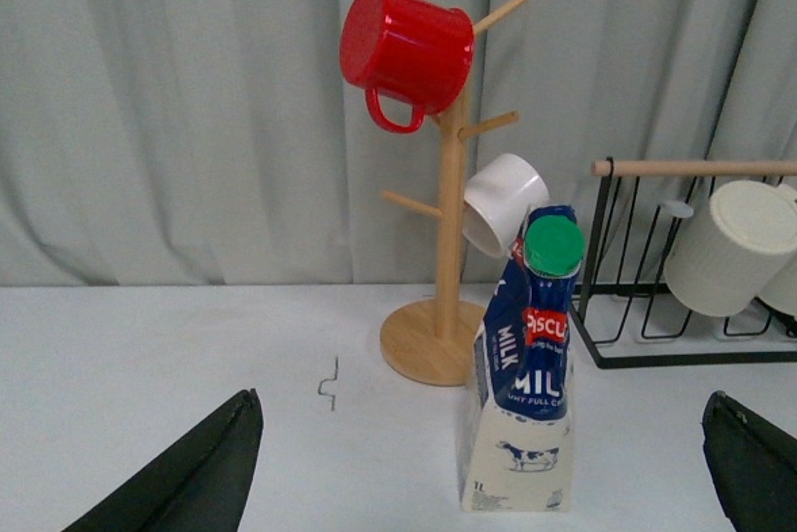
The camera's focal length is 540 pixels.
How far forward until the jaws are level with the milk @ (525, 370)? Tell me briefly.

Roughly 150 mm ahead of the tips.

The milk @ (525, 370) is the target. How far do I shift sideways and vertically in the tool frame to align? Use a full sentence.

The gripper should go 46 mm to the right and 116 mm down.

